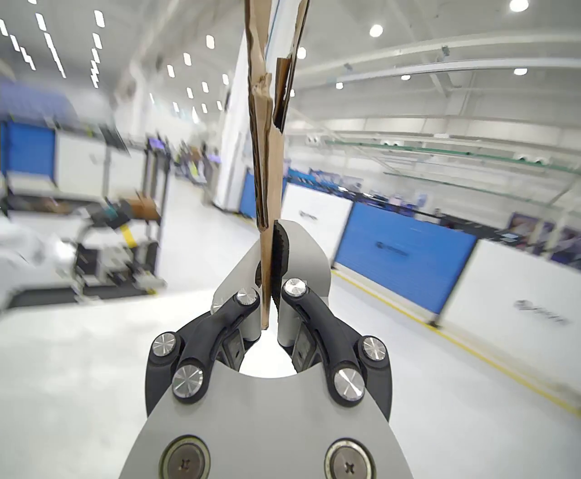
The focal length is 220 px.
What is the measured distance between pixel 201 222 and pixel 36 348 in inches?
134.84

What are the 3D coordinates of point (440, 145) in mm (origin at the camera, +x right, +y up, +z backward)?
(3382, 1875, -4243)

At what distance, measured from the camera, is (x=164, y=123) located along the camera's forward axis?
16.295 ft

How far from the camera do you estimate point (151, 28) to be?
13.144 ft

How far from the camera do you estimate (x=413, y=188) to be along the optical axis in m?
4.086

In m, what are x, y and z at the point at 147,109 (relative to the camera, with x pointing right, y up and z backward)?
(-2.825, 2.790, -4.695)

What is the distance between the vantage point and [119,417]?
333 mm

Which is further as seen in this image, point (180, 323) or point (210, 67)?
point (210, 67)

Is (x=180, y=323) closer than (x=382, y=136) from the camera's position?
Yes

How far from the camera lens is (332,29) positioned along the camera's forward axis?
3643mm

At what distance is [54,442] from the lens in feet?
0.893

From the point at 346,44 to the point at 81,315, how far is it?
540.1 cm

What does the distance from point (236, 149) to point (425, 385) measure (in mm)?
4556

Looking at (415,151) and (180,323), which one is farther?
(415,151)

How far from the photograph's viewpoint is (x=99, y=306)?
0.546 meters

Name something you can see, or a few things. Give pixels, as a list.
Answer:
- carton (263, 149)

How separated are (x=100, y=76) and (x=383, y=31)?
5578 mm

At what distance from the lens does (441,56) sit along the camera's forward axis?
10.394 feet
